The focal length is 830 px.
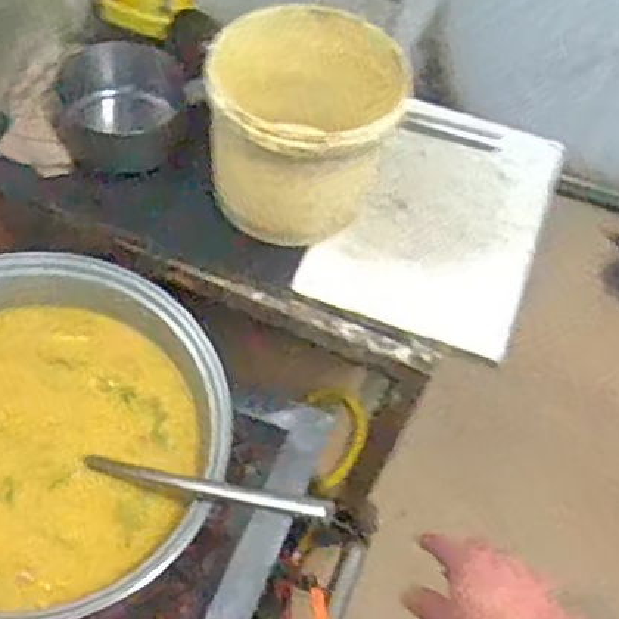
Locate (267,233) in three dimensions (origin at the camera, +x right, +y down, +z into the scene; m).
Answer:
(-0.060, -0.100, 1.141)

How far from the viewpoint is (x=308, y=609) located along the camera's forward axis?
1161 mm

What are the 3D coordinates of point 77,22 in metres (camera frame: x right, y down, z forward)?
(-0.397, -0.485, 1.415)

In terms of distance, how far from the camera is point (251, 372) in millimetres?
1228

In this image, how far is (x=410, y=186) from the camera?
1228 millimetres

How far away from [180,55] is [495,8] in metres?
1.014

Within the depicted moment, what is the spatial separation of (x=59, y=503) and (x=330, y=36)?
0.675 meters

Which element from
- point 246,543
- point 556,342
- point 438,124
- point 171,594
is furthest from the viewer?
point 556,342

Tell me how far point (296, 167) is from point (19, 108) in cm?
41.0

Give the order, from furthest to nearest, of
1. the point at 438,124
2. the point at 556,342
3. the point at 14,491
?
the point at 556,342 > the point at 438,124 > the point at 14,491

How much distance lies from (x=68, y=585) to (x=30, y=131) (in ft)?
2.145

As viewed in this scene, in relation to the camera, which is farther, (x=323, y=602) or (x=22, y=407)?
(x=323, y=602)

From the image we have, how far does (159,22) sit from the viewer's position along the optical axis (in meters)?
1.332

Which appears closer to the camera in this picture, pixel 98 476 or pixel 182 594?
pixel 98 476

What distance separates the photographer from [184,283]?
1.129 metres

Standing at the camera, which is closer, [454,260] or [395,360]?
[395,360]

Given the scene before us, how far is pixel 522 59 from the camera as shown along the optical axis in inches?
79.96

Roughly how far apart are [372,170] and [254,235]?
0.196 m

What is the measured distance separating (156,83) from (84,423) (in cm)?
52.0

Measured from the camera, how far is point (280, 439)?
4.019 feet

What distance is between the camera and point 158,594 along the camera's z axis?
102.9 centimetres

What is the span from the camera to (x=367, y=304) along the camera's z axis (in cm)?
117.1

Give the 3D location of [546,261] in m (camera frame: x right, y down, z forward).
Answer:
(0.644, -0.125, 2.458)
